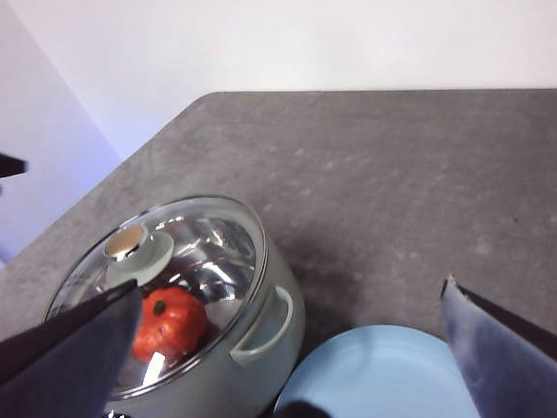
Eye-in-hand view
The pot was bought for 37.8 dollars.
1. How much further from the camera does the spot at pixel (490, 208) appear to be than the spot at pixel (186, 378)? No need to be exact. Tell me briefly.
7 inches behind.
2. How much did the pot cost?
37.8 dollars
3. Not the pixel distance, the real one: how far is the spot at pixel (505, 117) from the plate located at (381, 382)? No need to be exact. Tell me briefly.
17 inches or so.
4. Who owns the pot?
The photo can't tell me that.
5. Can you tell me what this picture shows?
A robot gripper's view of a grey tabletop with a light-coloured pot, a red vegetable-like item visible through its glass lid, and a light blue plate beside it.
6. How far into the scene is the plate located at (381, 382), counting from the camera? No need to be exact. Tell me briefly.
Approximately 16 inches.
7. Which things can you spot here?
A lidded pot, a red vegetable-like item, a blue plate, a grey table and gripper fingers.
